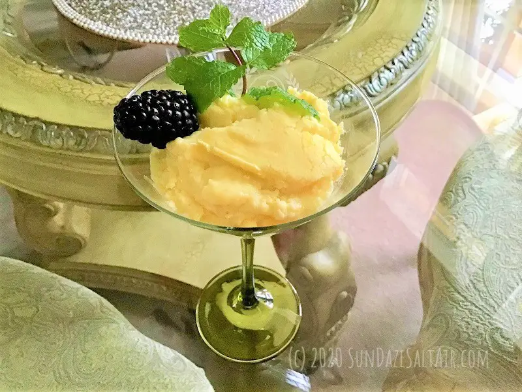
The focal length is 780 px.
From the viewpoint of this photo, the point at (490, 240) is 428 millimeters away.
Comparing the blackberry at (156, 117) with the martini glass at (248, 287), the nearer to the camera is the blackberry.
Along the camera's viewing axis, the scoop of yellow pudding at (251, 164) is 329 millimeters out.
